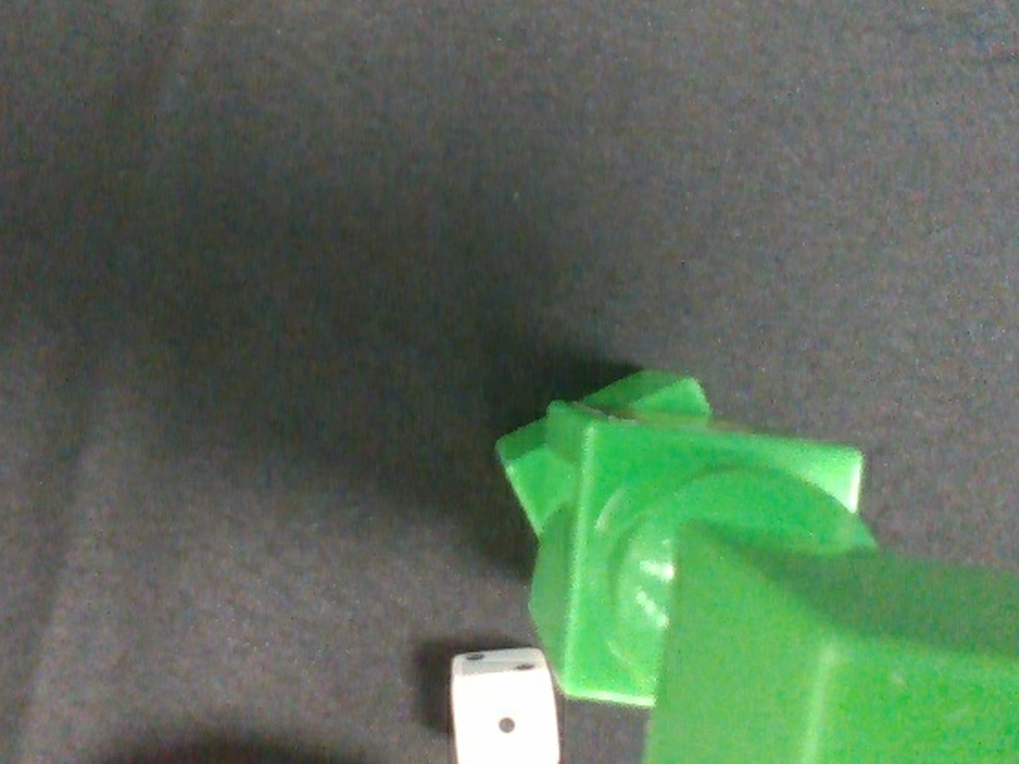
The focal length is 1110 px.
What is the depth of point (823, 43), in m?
0.198
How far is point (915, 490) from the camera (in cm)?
19.8
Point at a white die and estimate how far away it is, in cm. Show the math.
Pixel: (503, 689)
Edges: (454, 711), (554, 704)
Apparent size = sqrt((554 - 454)^2 + (711 - 704)^2) = 100 px
True size ≈ 1.7 cm
Depth = focal length * true size / apparent size = 1110 * 1.7 / 100 = 18.9 cm
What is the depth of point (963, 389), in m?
0.198
